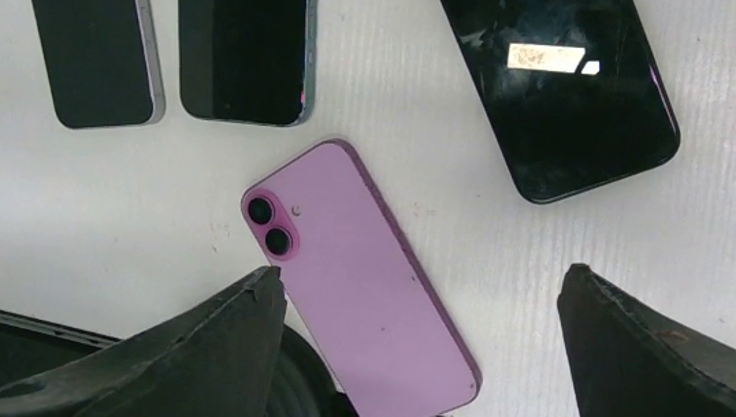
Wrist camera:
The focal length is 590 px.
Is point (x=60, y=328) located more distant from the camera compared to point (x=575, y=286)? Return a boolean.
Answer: true
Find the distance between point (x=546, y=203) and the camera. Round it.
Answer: 10 inches
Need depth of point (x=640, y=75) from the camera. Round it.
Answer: 9 inches
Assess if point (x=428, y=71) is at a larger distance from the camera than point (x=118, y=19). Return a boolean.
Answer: false
